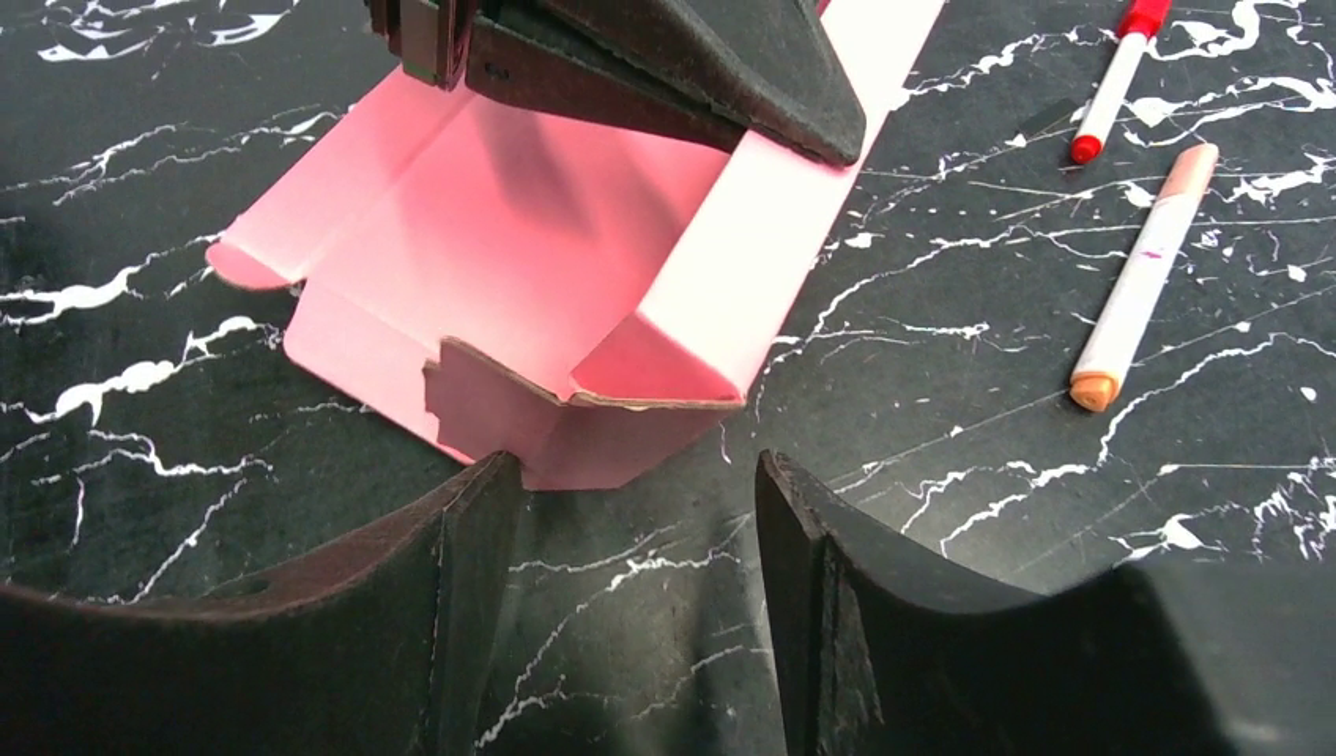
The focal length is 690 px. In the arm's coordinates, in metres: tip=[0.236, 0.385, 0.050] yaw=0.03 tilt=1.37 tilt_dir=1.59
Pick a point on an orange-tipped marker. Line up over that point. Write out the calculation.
Orange-tipped marker: at (1125, 315)
Where the gripper would land: (633, 465)
Offset right in the picture ≈ 0.150 m
Offset up in the picture ≈ 0.061 m
Picture right, in the arm's axes = (cos(yaw), sin(yaw)) = (cos(0.03), sin(0.03)) = (1.000, 0.030)
Picture up, in the arm's axes = (-sin(yaw), cos(yaw)) = (-0.030, 1.000)
Move = offset right × picture right + offset up × picture up = 0.150 × (1.000, 0.030) + 0.061 × (-0.030, 1.000) = (0.148, 0.066) m
Target = tip + move = (0.236, 0.385) + (0.148, 0.066) = (0.384, 0.451) m
Distance to move = √(0.148² + 0.066²) = 0.162 m
Lined up before the move (within 0.02 m)? 0.162 ≥ 0.02, so no
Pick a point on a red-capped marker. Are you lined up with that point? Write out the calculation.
Red-capped marker: at (1133, 30)
Where the gripper would land: (633, 465)
Offset right in the picture ≈ 0.197 m
Offset up in the picture ≈ 0.197 m
Picture right, in the arm's axes = (cos(yaw), sin(yaw)) = (cos(0.03), sin(0.03)) = (1.000, 0.030)
Picture up, in the arm's axes = (-sin(yaw), cos(yaw)) = (-0.030, 1.000)
Move = offset right × picture right + offset up × picture up = 0.197 × (1.000, 0.030) + 0.197 × (-0.030, 1.000) = (0.191, 0.203) m
Target = tip + move = (0.236, 0.385) + (0.191, 0.203) = (0.427, 0.588) m
Distance to move = √(0.191² + 0.203²) = 0.279 m
Lined up (within 0.02 m)? 0.279 ≥ 0.02, so no
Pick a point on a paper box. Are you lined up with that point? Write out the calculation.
Paper box: at (549, 263)
Where the gripper would land: (633, 465)
Offset right in the picture ≈ -0.025 m
Offset up in the picture ≈ 0.069 m
Picture right, in the arm's axes = (cos(yaw), sin(yaw)) = (cos(0.03), sin(0.03)) = (1.000, 0.030)
Picture up, in the arm's axes = (-sin(yaw), cos(yaw)) = (-0.030, 1.000)
Move = offset right × picture right + offset up × picture up = -0.025 × (1.000, 0.030) + 0.069 × (-0.030, 1.000) = (-0.027, 0.068) m
Target = tip + move = (0.236, 0.385) + (-0.027, 0.068) = (0.209, 0.453) m
Distance to move = √((-0.027)² + 0.068²) = 0.073 m
Lined up (within 0.02 m)? 0.073 ≥ 0.02, so no
